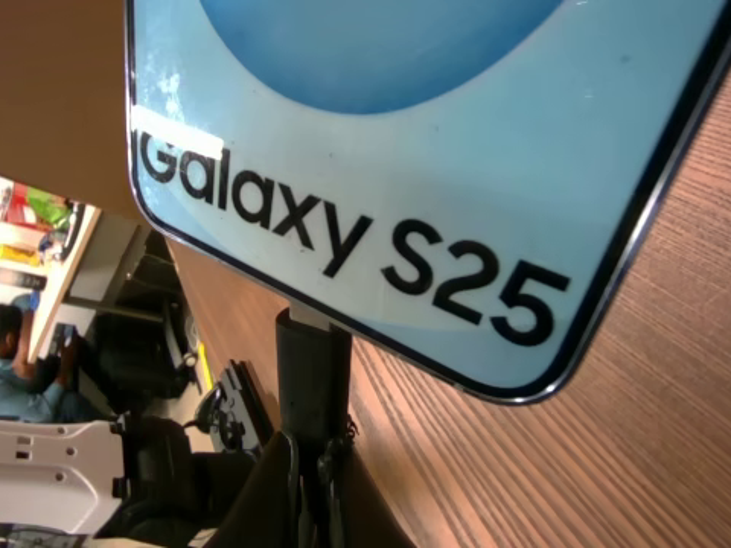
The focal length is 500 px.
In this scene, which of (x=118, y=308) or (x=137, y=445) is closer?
(x=137, y=445)

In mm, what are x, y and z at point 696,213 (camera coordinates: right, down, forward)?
(171, -31, 276)

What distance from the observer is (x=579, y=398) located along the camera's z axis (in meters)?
0.292

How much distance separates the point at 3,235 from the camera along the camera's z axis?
6.211 feet

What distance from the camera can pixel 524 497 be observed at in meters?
0.300

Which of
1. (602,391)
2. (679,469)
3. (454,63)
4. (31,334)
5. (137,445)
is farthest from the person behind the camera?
(31,334)

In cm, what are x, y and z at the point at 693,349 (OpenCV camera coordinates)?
(16.1, 3.7, 26.1)

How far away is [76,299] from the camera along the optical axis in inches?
83.17

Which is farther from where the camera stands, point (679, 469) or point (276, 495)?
point (679, 469)

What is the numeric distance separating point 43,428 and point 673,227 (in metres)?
0.412

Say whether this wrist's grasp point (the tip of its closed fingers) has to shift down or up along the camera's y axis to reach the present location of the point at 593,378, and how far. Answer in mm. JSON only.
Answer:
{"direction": "down", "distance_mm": 24}

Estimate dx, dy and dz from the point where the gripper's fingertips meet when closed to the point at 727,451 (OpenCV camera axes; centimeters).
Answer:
(17.4, 4.6, 14.8)

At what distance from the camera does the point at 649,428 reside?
0.872ft

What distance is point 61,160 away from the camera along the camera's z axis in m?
0.688

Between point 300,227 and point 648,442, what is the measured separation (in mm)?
268

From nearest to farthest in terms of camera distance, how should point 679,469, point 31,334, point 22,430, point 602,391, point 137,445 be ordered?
point 679,469 → point 602,391 → point 22,430 → point 137,445 → point 31,334

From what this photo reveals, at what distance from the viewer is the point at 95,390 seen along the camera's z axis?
81.79 inches

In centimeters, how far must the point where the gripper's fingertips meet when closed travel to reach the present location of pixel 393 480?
30.0

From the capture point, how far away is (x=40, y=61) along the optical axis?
0.611 m

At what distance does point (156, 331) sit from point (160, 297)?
17.6 cm

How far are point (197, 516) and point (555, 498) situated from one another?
248 mm

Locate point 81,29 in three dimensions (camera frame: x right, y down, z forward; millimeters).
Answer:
(-377, -325, 614)

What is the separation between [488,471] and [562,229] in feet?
1.006

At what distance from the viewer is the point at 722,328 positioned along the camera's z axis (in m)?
0.256

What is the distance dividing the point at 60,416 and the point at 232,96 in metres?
2.284

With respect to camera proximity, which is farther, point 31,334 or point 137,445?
point 31,334

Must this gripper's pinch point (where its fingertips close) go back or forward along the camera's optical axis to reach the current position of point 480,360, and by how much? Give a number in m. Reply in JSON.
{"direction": "back", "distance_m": 0.039}
